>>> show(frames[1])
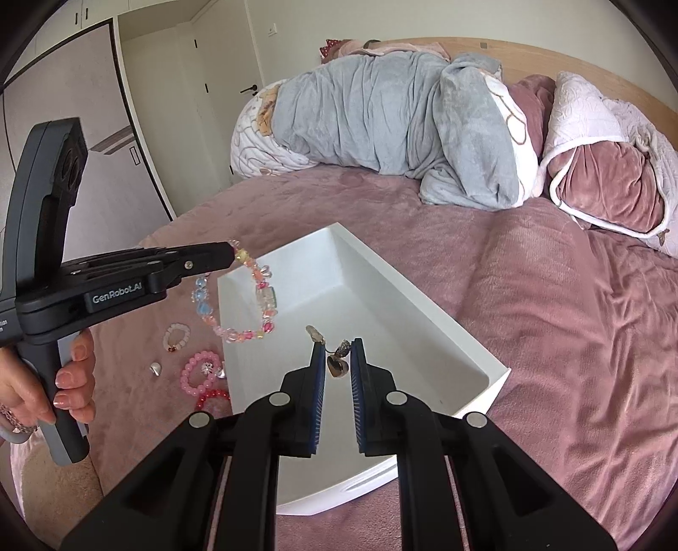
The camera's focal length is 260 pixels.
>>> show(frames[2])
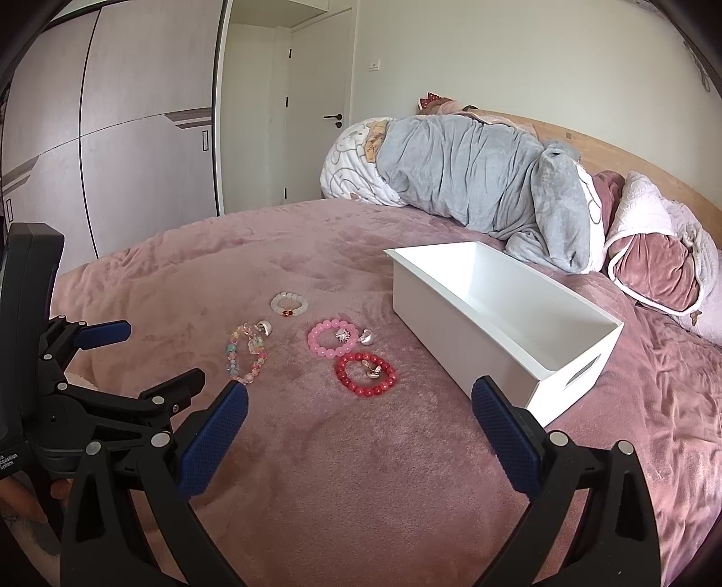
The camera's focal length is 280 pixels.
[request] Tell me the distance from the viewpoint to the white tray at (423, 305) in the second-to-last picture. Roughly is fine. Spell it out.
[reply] twenty-one centimetres
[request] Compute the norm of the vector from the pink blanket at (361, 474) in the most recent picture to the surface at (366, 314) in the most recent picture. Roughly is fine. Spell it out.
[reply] twenty-six centimetres
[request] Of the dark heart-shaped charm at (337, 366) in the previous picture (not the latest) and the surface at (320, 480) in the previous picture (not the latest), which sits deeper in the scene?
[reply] the surface at (320, 480) in the previous picture (not the latest)
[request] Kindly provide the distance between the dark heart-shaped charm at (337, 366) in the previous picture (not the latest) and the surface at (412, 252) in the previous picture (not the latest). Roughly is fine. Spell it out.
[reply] thirty-four centimetres
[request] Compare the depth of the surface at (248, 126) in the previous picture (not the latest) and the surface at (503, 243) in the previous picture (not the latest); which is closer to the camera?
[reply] the surface at (503, 243) in the previous picture (not the latest)
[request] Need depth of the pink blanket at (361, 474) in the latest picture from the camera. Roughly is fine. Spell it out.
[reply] twenty centimetres
